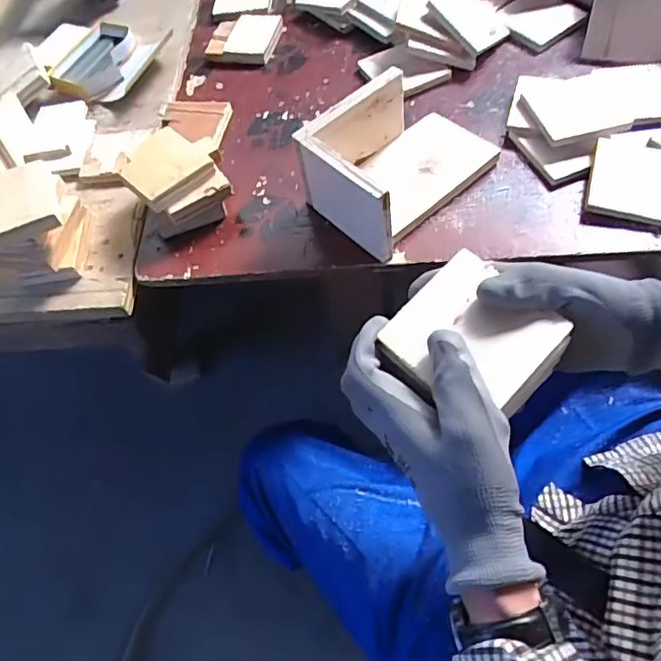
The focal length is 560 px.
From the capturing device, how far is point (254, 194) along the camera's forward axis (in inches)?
25.73

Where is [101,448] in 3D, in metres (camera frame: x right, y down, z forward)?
(-0.594, 0.305, 1.455)

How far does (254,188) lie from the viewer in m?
0.657

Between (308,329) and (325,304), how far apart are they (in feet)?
0.337

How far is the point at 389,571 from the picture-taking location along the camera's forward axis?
1.670ft

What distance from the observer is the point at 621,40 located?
0.680m

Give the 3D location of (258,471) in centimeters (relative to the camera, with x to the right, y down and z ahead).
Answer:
(-8.2, 16.2, 64.2)

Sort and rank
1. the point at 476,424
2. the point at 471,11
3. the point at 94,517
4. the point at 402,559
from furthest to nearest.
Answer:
the point at 94,517 > the point at 471,11 > the point at 402,559 > the point at 476,424

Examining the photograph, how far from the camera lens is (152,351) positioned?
1.120m

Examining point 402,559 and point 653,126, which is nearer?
point 402,559

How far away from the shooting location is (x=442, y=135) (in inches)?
26.04

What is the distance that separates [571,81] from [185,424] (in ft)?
3.999

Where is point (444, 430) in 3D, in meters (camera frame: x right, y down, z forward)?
(0.065, 0.057, 0.320)

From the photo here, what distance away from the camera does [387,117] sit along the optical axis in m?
0.619

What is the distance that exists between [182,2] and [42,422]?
1035 mm

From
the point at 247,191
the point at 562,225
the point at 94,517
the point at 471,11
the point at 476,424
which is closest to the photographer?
the point at 476,424

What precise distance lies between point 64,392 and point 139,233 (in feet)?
2.985

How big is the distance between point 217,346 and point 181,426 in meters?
0.409

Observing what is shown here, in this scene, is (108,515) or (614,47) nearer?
(614,47)

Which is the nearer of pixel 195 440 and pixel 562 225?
pixel 562 225

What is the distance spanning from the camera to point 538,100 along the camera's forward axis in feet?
2.201

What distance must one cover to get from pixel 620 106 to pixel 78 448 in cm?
137.0

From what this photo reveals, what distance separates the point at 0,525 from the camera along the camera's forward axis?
1367mm
